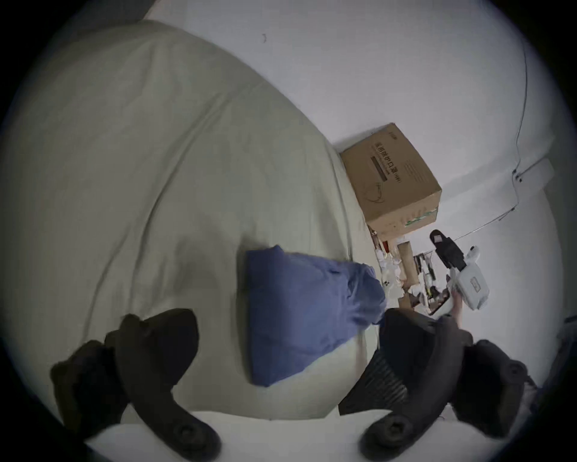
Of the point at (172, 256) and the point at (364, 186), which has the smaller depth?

the point at (172, 256)

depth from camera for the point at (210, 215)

approx. 0.178 m

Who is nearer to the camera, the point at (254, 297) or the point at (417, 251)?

the point at (254, 297)

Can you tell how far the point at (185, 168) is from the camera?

approx. 0.169 m

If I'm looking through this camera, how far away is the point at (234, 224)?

approx. 0.201 m

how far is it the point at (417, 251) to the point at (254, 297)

approx. 3.193 m

